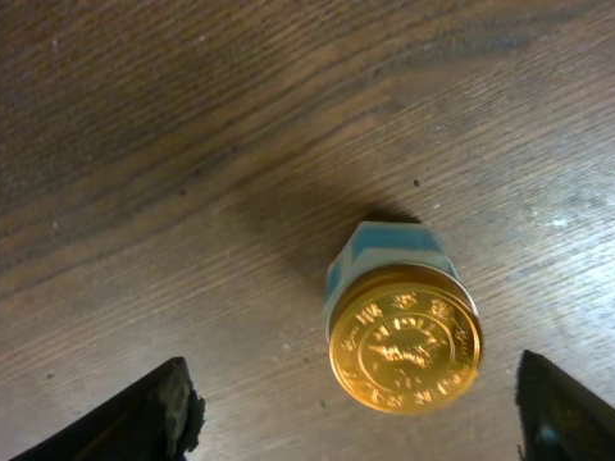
What's the depth of the surface at [128, 36] in this frame? Answer in cm. Leave out the unit.

13.4

How far away from the viewer does the surface at [335, 28] sit? Answer in cm. Leave out the unit.

12.6

Could you tell me how far apart the surface at [491, 337] and the surface at [337, 410] really are? Answer in cm. Leave out the unit.

6.9

Tell me if the surface at [291, 251] is beyond 7 cm from the camera. True or false?

true

How far back from the lens is the surface at [491, 337]? Answer in cm. Leave out the unit.

15.4

I need to know: is the surface at [372, 202] over 6 cm from the camera? True or false?

true

What distance is the surface at [574, 88] from the camera at? Answer in cm. Leave out the unit.

12.4

From where this photo was taken, how far away is the surface at [337, 410]? Answer in cm. Leave out the unit.

17.1

